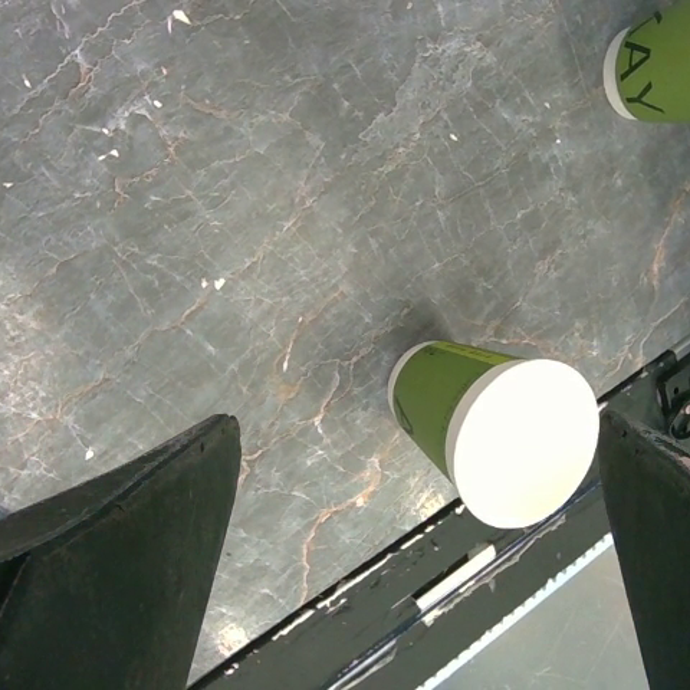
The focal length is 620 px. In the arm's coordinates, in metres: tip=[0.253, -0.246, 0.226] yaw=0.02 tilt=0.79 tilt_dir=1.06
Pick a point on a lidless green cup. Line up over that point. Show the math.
Lidless green cup: pixel (496, 424)
Spot straight below the gripper: (238, 305)
Offset right in the image ≈ 0.097 m
Offset up in the image ≈ -0.051 m
Image right, in the arm's axes = (cos(yaw), sin(yaw)) = (cos(0.02), sin(0.02)) = (1.000, 0.020)
Image up, in the arm's axes = (-sin(yaw), cos(yaw)) = (-0.020, 1.000)
Move = offset right · image right + offset up · image up = 0.097 · (1.000, 0.020) + (-0.051) · (-0.020, 1.000) = (0.098, -0.049) m
Goal = tip + move = (0.253, -0.246) + (0.098, -0.049) = (0.351, -0.295) m
Length of the move = √(0.098² + (-0.049)²) = 0.110 m
Lined up before moving (within 0.02 m)? 0.110 ≥ 0.02, so no
